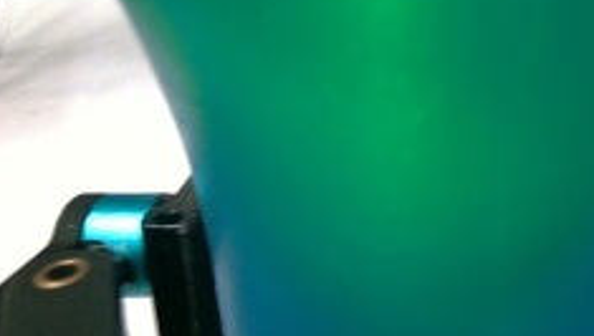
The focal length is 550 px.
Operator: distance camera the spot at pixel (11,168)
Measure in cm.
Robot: Estimated at 23.3 cm.
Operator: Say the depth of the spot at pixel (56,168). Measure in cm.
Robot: Maybe 22.8 cm.
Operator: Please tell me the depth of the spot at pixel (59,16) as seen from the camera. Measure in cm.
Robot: Roughly 33.8 cm from the viewpoint.
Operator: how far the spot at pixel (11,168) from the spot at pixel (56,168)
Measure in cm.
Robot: It comes to 2.0 cm.
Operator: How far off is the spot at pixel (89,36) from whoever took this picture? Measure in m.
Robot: Close to 0.311 m.
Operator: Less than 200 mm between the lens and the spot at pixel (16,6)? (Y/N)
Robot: N
